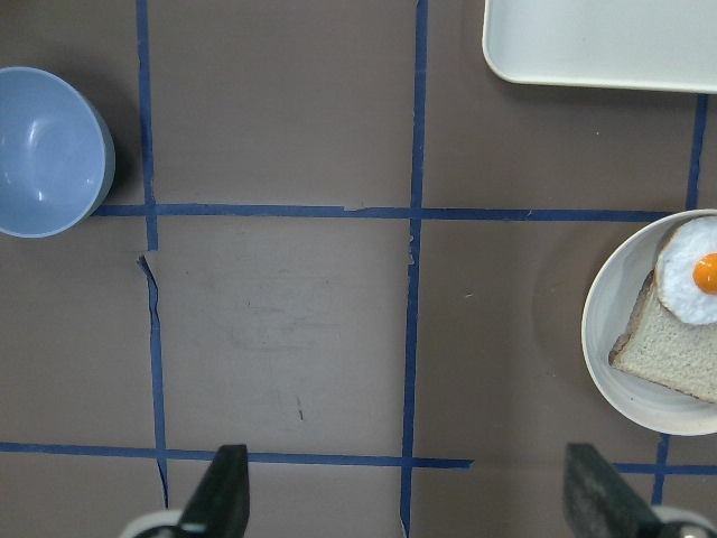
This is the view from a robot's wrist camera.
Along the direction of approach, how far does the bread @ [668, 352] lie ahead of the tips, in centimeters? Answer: Approx. 29.5 cm
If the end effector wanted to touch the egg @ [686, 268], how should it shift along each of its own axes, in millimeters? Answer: Right 258 mm, then up 28 mm, then forward 283 mm
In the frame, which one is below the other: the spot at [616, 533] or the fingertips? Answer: The spot at [616, 533]
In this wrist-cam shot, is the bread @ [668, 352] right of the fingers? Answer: Yes
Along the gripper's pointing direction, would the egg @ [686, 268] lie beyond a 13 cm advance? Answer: Yes
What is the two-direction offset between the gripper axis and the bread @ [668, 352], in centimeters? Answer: Right 25.5 cm, then down 4.7 cm
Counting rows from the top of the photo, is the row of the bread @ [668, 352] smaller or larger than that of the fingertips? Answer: Smaller
